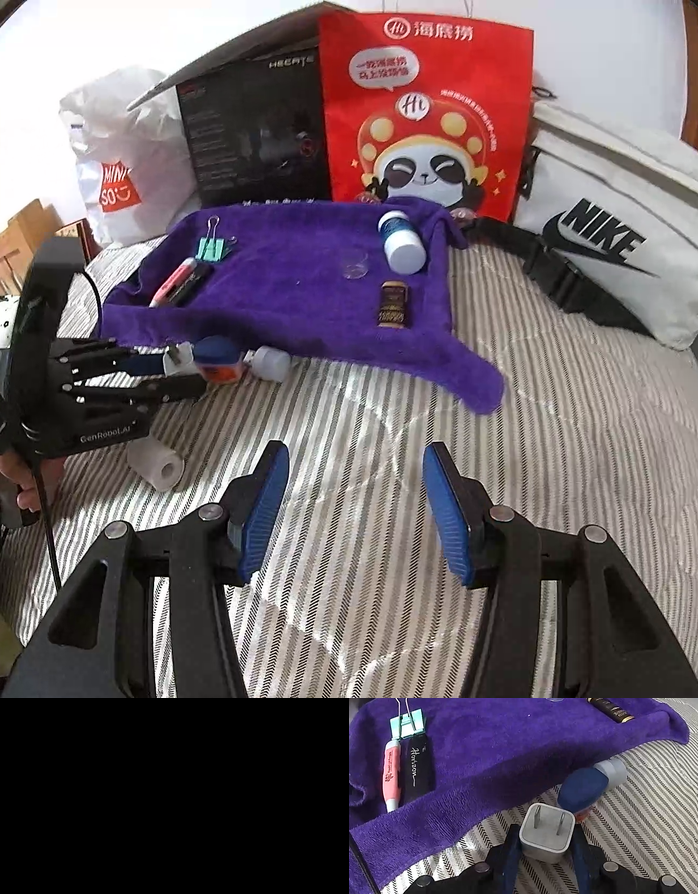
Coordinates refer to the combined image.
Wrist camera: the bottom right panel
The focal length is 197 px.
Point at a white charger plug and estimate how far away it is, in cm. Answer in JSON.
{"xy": [547, 834], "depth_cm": 10.2}
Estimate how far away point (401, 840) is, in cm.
9.2
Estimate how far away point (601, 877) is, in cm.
7.3
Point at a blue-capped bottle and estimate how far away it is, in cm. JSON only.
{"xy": [588, 786], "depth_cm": 11.6}
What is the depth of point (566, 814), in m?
0.11
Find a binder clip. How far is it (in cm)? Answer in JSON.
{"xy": [407, 721], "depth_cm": 16.7}
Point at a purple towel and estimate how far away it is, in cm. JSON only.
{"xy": [491, 737], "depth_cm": 17.8}
